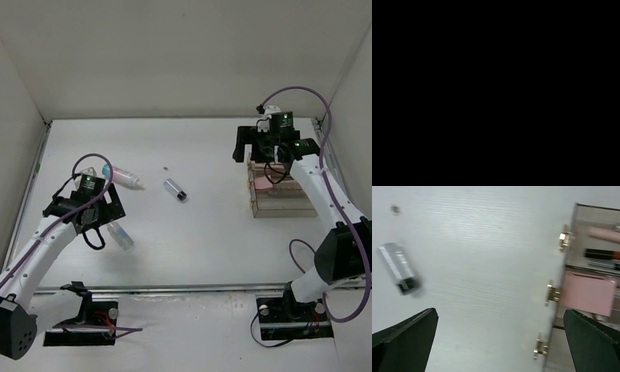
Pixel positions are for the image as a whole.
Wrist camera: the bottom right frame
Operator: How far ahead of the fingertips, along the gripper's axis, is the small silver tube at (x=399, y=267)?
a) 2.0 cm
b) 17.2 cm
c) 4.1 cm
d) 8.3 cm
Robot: b
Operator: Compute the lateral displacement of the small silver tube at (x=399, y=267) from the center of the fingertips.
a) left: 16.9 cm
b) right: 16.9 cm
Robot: a
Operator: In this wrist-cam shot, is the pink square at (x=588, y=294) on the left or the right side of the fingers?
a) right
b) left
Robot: a
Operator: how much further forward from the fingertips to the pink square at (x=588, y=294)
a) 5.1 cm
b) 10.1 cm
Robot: b
